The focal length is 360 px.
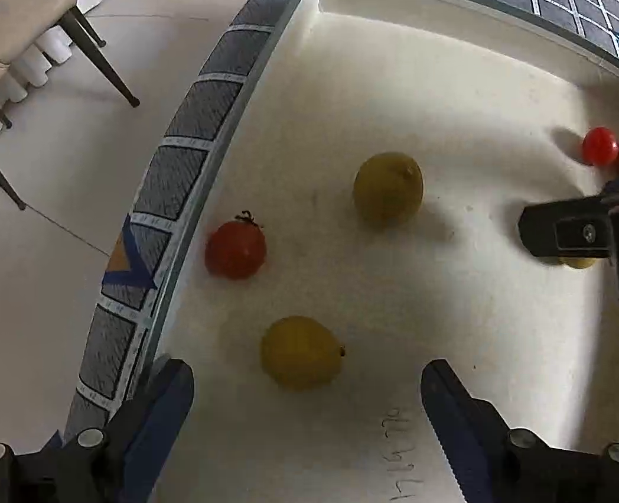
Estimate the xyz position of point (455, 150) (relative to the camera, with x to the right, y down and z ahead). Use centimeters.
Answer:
(6.6, -4.6, 15.1)

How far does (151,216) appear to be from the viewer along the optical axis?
0.518 feet

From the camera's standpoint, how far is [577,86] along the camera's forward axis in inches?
6.35

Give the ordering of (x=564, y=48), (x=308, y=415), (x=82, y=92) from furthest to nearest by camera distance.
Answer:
1. (x=82, y=92)
2. (x=564, y=48)
3. (x=308, y=415)

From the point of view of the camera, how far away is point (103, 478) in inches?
2.31

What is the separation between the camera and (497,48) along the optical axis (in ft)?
0.547

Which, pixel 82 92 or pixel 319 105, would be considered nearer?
pixel 319 105

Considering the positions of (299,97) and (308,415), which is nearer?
(308,415)

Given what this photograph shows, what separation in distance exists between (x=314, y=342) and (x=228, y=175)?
7.0 cm

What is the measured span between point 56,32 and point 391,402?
1.436 meters

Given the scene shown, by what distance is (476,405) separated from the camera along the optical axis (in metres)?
0.082

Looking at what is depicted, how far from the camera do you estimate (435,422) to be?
0.313 feet

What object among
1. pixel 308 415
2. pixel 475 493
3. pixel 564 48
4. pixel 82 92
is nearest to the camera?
pixel 475 493

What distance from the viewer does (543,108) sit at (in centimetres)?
15.7

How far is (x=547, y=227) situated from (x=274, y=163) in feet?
0.383

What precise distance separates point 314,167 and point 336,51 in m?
0.074

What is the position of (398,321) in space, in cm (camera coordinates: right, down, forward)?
(3.4, 2.6, 13.2)

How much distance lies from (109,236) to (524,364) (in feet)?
2.793

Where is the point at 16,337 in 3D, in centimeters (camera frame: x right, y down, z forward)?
(-78.5, 22.0, 71.9)

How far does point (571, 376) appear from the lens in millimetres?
120

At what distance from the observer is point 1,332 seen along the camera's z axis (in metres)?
0.725

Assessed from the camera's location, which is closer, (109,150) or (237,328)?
(237,328)

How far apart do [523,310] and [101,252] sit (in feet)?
2.787
